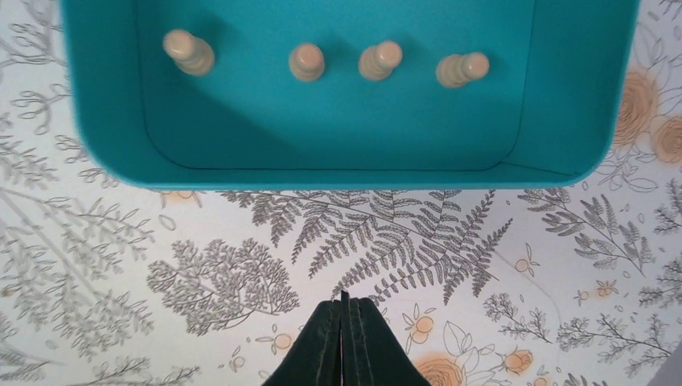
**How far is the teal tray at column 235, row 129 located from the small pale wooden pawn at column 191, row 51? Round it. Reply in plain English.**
From the teal tray at column 235, row 129 to the small pale wooden pawn at column 191, row 51 it is 4 cm.

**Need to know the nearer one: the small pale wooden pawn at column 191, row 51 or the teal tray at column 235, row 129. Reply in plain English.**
Of the two, the small pale wooden pawn at column 191, row 51 and the teal tray at column 235, row 129, the one nearest the camera is the small pale wooden pawn.

